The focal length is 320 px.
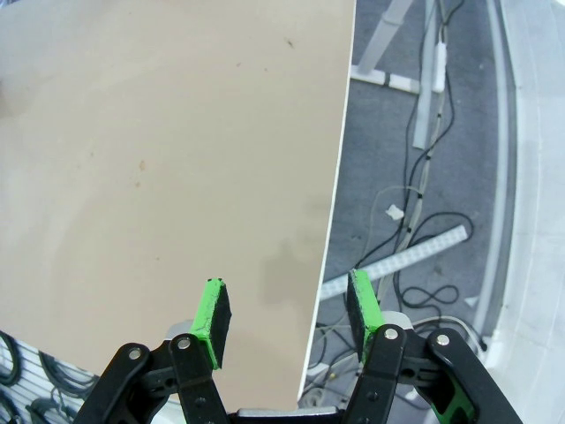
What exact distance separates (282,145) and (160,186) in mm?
148

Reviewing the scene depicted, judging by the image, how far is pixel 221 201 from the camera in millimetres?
351

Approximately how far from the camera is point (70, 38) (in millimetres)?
347

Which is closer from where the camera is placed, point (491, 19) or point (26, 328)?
point (26, 328)

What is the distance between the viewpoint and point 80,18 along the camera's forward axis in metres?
0.347

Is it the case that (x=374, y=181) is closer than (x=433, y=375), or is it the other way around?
(x=433, y=375)

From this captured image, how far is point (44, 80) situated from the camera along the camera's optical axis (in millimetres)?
348

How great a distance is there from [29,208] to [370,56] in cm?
113.6

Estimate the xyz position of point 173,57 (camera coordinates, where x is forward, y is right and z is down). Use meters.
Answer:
(0.346, -0.136, -0.199)

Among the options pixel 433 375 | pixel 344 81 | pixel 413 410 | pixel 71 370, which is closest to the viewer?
pixel 433 375

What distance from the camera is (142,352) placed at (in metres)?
0.095

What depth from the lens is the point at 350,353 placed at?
3.989 feet

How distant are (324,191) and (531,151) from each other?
4.252 feet

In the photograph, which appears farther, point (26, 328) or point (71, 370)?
point (71, 370)

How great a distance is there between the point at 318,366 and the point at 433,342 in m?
1.261

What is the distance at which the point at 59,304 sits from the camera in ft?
1.170

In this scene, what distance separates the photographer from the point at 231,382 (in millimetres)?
361

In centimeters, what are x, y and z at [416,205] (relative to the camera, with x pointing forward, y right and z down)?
(122.6, 54.2, -5.4)

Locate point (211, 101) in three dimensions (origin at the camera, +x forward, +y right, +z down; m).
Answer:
(0.347, -0.083, -0.136)

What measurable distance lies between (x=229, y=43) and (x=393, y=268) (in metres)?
1.097

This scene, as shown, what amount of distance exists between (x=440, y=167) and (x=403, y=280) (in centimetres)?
49.8

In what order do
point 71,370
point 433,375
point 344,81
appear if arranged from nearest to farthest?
point 433,375 < point 344,81 < point 71,370

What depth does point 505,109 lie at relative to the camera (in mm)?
1199
